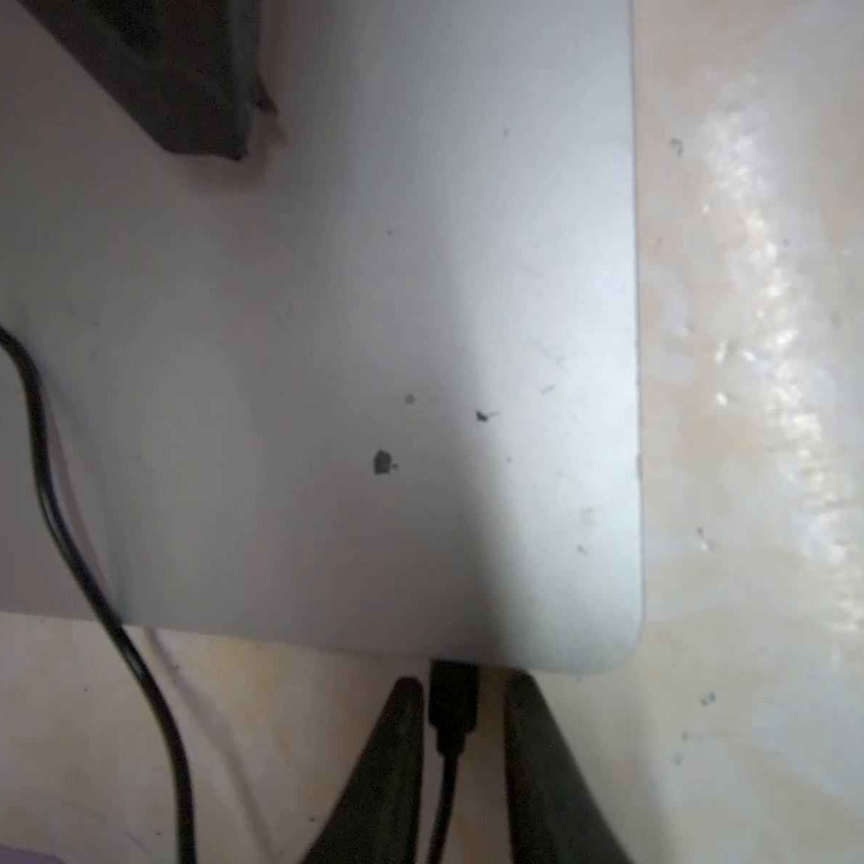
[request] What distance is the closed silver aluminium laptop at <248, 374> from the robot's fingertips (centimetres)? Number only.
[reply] 7.3
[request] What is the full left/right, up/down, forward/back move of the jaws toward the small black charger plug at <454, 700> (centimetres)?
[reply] left by 0.1, up by 0.2, back by 0.1
